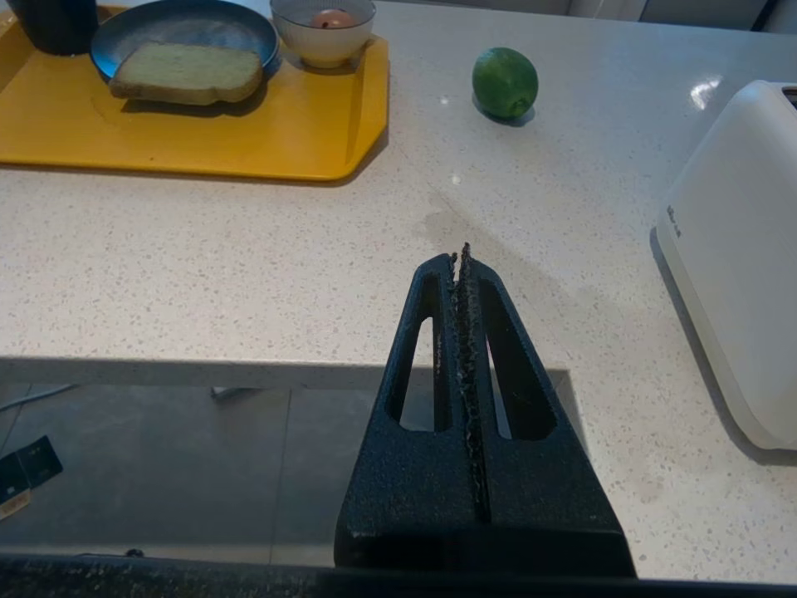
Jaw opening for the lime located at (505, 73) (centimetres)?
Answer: Roughly 6.8 cm
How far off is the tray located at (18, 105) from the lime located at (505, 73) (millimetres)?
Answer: Roughly 494 mm
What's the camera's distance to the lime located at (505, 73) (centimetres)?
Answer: Roughly 55.3 cm
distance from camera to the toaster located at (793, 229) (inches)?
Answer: Roughly 12.4 in
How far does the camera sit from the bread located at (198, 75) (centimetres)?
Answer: Roughly 52.8 cm
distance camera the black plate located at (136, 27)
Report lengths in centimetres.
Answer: Roughly 60.8 cm
